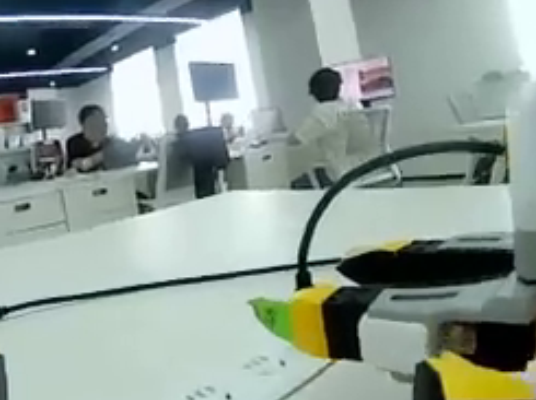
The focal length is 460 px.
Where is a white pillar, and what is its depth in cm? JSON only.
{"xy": [305, 22], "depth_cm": 417.3}
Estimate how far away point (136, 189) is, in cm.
262.3
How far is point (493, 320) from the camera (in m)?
0.12
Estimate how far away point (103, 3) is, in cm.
541.8
